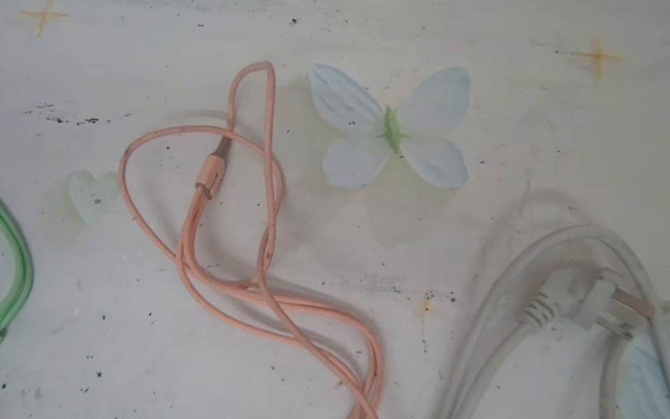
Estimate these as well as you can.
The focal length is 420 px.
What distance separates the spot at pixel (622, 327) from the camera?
~0.218 m
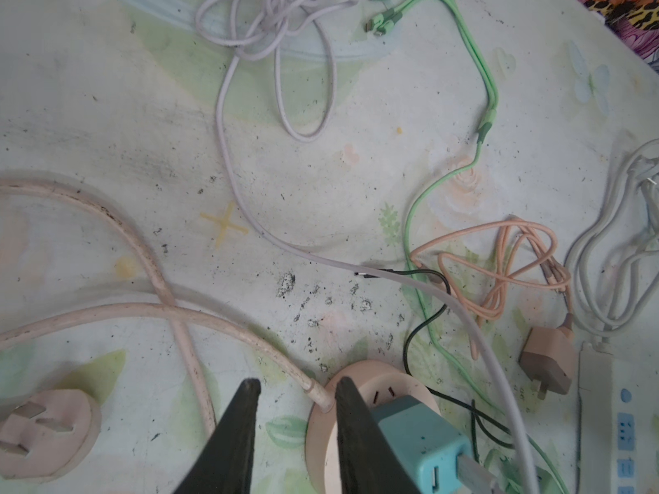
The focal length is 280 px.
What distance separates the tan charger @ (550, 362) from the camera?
~0.296 m
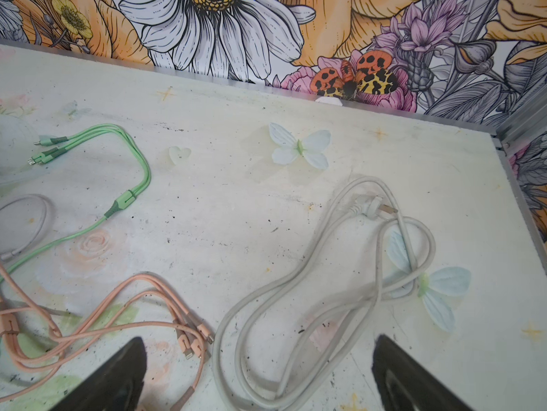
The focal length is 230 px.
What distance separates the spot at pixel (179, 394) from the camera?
~0.203 m
